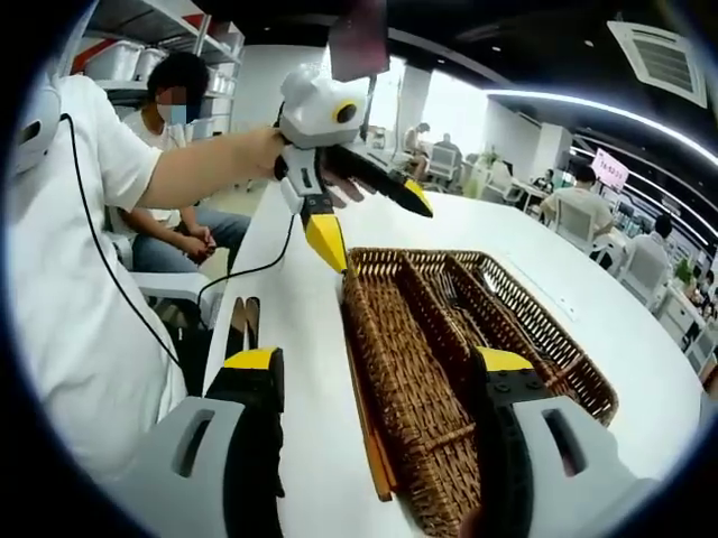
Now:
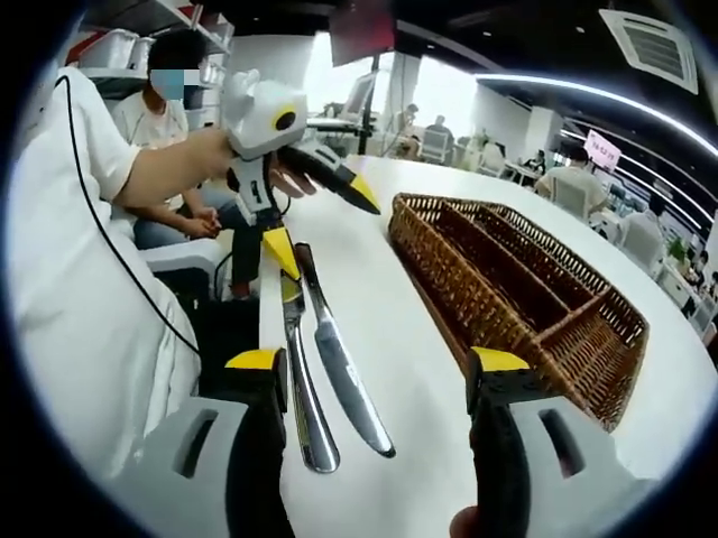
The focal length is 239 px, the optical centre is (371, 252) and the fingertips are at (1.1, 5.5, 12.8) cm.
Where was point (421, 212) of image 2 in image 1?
[380, 265]
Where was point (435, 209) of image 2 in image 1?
[396, 261]
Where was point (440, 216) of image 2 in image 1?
[401, 270]
